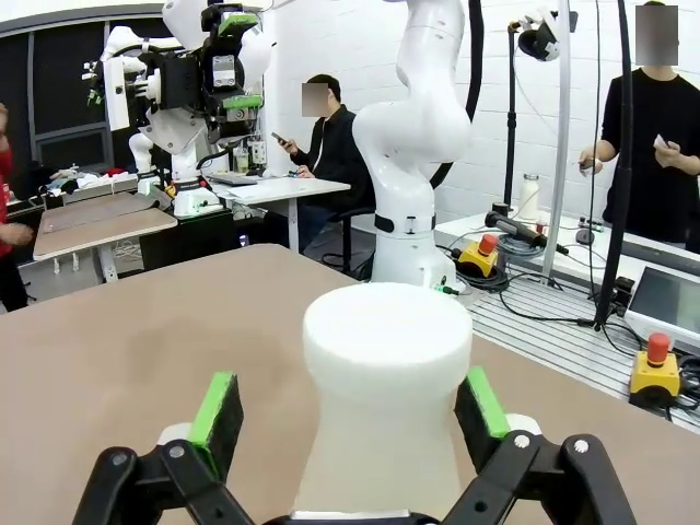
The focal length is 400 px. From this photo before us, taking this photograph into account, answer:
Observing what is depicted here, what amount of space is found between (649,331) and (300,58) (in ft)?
13.263

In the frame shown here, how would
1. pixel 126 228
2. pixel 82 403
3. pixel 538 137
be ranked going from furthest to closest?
pixel 538 137 → pixel 126 228 → pixel 82 403

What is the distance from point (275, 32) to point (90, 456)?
475.7 centimetres

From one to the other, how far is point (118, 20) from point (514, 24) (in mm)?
3961

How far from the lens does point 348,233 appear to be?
106.35 inches

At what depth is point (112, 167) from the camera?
3.612 metres

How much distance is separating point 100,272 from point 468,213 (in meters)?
2.612

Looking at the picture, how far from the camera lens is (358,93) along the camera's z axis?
10.748 feet

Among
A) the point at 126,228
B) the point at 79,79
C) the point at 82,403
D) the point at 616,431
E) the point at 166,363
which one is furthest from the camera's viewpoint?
the point at 79,79

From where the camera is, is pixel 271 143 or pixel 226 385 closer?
pixel 226 385

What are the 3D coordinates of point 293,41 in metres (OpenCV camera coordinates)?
(-0.581, -2.441, 3.718)

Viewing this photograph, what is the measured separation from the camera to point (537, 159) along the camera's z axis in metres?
2.270

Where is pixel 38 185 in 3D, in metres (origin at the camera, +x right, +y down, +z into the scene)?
(-2.819, -0.768, 2.763)

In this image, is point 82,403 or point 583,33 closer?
point 82,403

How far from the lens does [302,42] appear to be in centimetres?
362.2

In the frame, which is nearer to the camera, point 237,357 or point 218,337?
point 237,357

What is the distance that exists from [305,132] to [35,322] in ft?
12.515

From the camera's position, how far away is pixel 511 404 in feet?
1.024

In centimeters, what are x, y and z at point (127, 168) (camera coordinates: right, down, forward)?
(-238.6, -108.8, 373.0)

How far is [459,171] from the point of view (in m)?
2.789

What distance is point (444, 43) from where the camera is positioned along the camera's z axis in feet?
1.969

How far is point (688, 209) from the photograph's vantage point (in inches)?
39.62

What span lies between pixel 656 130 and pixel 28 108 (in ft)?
15.345
